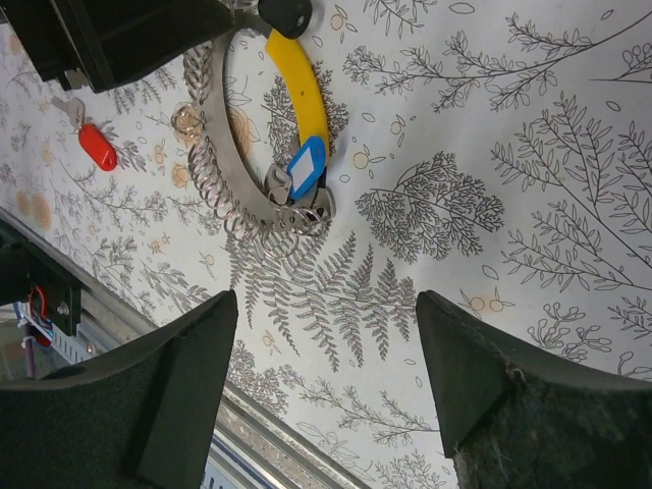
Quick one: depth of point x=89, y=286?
Around 39.8 centimeters
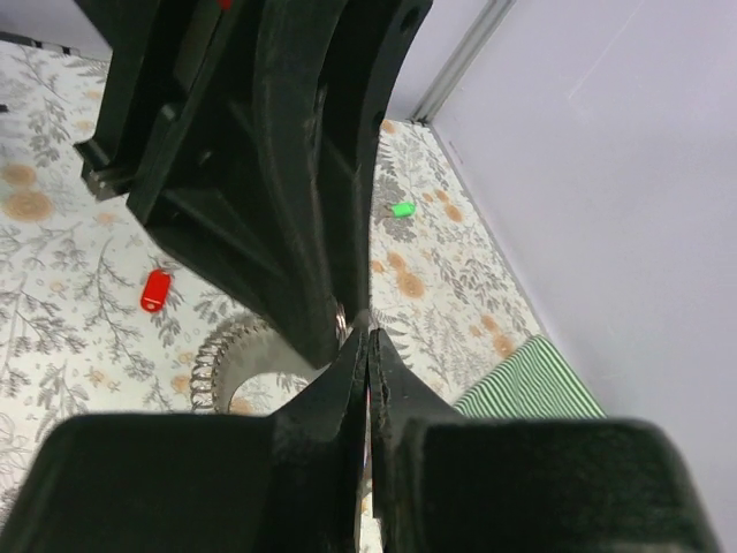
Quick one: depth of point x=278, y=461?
Around 3.2 centimeters
